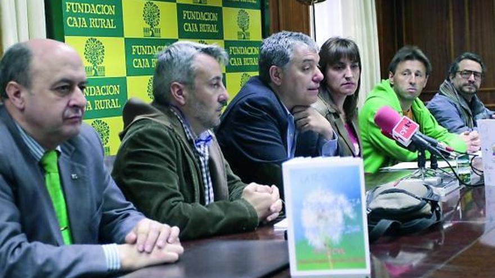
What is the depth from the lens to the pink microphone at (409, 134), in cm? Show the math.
Edges: (377, 109), (451, 156)
True size parallel to the image plane ~ 30.6 cm
Apparent size = sqrt((451 - 377)**2 + (156 - 109)**2) = 88 px
Focal length ~ 750 px
Distance = focal length * true size / apparent size = 750 * 30.6 / 88 = 260.8 cm
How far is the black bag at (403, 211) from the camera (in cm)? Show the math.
Edges: (367, 215), (440, 198)
True size parallel to the image plane ~ 18.7 cm
Apparent size = sqrt((440 - 367)**2 + (215 - 198)**2) = 75 px
Distance = focal length * true size / apparent size = 750 * 18.7 / 75 = 187.0 cm
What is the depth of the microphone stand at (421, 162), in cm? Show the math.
Edges: (423, 149), (422, 179)
True size parallel to the image plane ~ 10.8 cm
Apparent size = sqrt((423 - 422)**2 + (179 - 149)**2) = 30 px
Distance = focal length * true size / apparent size = 750 * 10.8 / 30 = 270.0 cm
